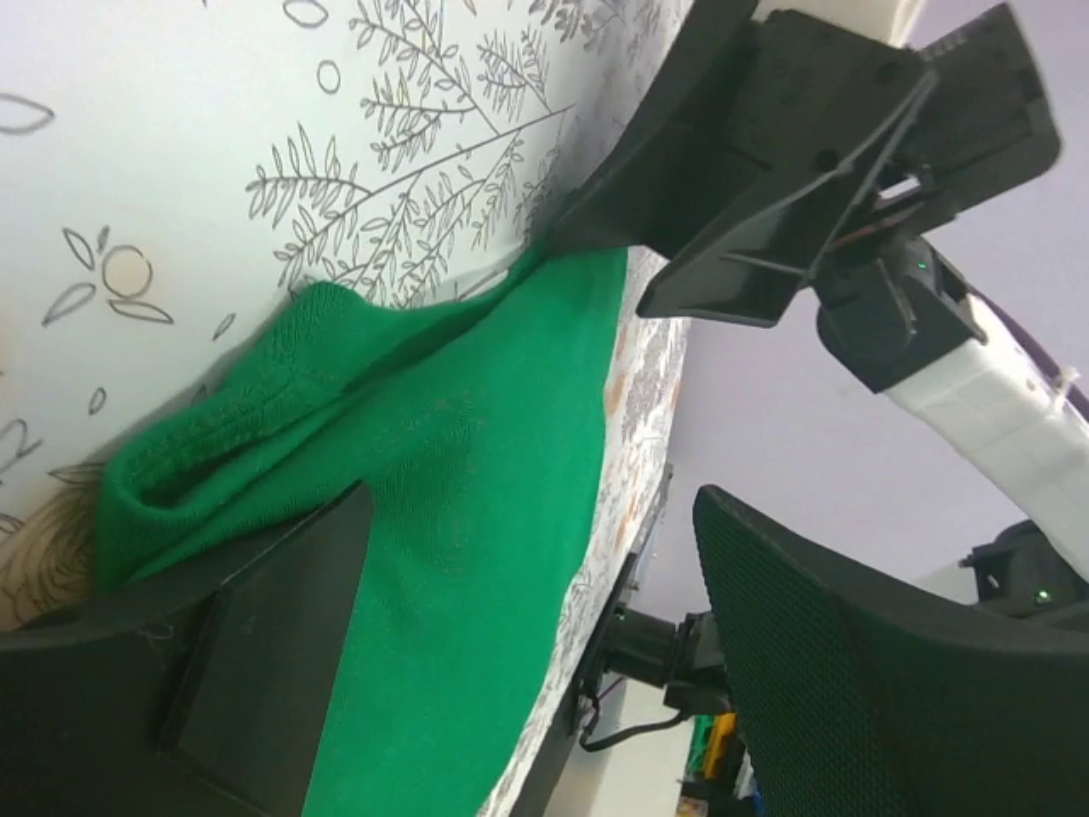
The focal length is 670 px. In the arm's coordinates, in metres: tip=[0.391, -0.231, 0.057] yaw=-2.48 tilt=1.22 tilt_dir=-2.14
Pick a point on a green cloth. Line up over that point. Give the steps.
Green cloth: at (463, 409)
Where the gripper would land: (399, 463)
Offset right in the image ≈ 0.031 m
Offset up in the image ≈ -0.003 m
Image right, in the arm's axes = (cos(yaw), sin(yaw)) = (cos(-2.48), sin(-2.48)) = (-0.789, -0.614)
Image up, in the arm's axes = (-sin(yaw), cos(yaw)) = (0.614, -0.789)
Move = offset right × image right + offset up × image up = 0.031 × (-0.789, -0.614) + (-0.003) × (0.614, -0.789) = (-0.026, -0.017) m
New position = tip + move = (0.391, -0.231) + (-0.026, -0.017) = (0.365, -0.248) m
Distance to move = √((-0.026)² + (-0.017)²) = 0.031 m
Lined up to begin with (within 0.02 m)? 0.031 ≥ 0.02, so no
